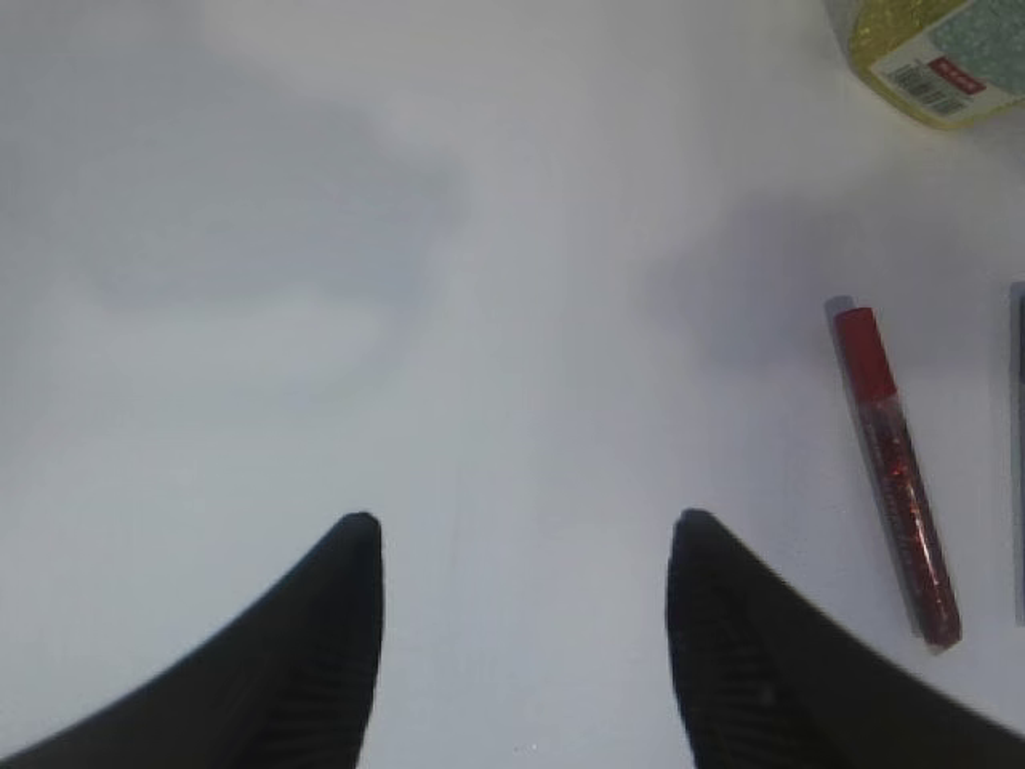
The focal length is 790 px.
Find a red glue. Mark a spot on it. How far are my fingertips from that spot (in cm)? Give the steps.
Where the fingertips would meet: at (527, 565), depth ≈ 12.0 cm
Red glue: at (896, 471), depth ≈ 28.2 cm
Ahead = object depth − fingertip depth = 28.2 − 12.0 = 16.2 cm
Right of the fingertips ≈ 13.4 cm
Down from the fingertips ≈ 0.9 cm
Straight-line distance = √(ahead² + right² + down²) = √(16.2² + 13.4² + 0.9²) = 21.0 cm
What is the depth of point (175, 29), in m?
0.266
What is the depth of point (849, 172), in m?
0.292
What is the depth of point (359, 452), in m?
0.275
